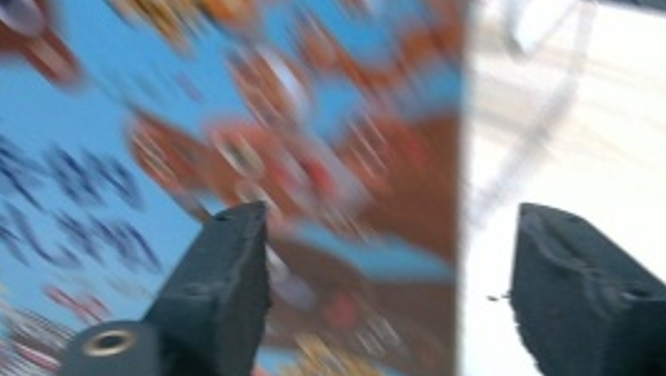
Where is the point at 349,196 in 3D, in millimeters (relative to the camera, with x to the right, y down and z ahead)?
(4, 2, 127)

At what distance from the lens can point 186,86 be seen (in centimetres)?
11.7

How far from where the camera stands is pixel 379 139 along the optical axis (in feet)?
0.372

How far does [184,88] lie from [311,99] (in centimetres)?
2.8

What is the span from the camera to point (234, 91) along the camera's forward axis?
11.5 cm

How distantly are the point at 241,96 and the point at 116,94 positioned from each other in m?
0.030

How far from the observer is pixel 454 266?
13.4 cm

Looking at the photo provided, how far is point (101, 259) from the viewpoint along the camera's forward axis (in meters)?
0.170

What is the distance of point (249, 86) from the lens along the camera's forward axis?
11.3 cm

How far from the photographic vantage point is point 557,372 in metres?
0.079

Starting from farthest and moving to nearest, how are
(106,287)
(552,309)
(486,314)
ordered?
(486,314) → (106,287) → (552,309)

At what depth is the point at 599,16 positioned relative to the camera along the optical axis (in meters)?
0.409

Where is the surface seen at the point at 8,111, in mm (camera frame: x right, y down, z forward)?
(-79, -19, 134)

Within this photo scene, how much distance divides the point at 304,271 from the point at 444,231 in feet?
0.142

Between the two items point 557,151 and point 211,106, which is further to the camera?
point 557,151

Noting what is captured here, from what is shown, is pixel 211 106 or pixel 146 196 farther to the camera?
pixel 146 196

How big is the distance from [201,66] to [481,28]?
344 millimetres

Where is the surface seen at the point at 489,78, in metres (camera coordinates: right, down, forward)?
(0.107, -0.074, 0.372)

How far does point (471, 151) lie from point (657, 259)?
4.57 inches

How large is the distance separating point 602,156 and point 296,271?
0.233m

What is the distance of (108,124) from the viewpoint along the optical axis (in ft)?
0.424

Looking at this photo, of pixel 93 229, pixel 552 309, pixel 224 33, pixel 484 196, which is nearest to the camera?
pixel 552 309
